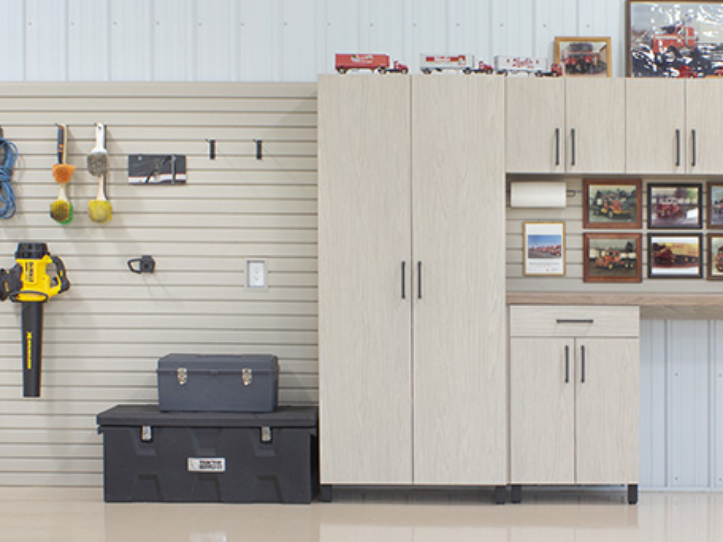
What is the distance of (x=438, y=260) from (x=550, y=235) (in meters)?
0.77

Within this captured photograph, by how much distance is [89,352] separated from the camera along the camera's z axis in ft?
22.0

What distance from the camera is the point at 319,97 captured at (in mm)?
5989

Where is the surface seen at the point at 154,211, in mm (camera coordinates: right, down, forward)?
(-1164, -335, 6666)

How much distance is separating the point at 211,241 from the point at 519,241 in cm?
174

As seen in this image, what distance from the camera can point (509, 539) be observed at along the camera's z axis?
5.27 meters

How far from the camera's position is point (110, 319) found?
264 inches

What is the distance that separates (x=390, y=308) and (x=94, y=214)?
1801 millimetres

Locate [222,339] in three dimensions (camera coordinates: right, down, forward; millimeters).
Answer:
(-783, 393, 6653)

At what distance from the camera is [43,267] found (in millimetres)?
6596

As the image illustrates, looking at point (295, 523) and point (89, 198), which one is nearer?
point (295, 523)

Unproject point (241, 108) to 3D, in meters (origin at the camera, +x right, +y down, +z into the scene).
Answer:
(-0.67, -0.91, 6.62)

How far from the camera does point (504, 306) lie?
19.6ft

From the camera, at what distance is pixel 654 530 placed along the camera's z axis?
5459mm

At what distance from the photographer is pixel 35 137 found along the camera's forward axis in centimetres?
670

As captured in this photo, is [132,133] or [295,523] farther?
[132,133]

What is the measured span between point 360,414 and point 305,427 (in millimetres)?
299

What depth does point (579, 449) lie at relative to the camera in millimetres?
5965

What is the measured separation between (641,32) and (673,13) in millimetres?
210

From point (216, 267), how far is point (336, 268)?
3.06 feet
